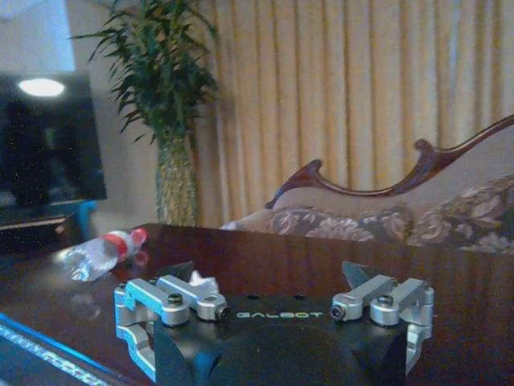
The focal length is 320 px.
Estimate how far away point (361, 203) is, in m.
1.643
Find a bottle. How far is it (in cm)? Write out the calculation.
Pixel: (100, 253)
Edges: (95, 238), (108, 271)
Size in pixels = sqrt((108 - 95)^2 + (271 - 238)^2) = 35 px
Actual size: about 5.9 cm
Distance = focal length * actual size / size in pixels = 320 * 5.9 / 35 = 53.9 cm
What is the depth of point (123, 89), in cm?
210.1
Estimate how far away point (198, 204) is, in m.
2.986
